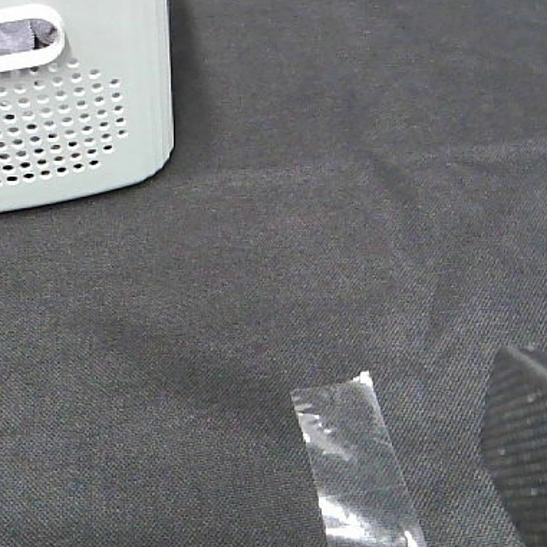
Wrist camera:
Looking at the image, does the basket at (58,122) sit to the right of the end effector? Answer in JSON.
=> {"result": false}
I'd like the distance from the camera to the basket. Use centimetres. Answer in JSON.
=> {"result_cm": 41.0}
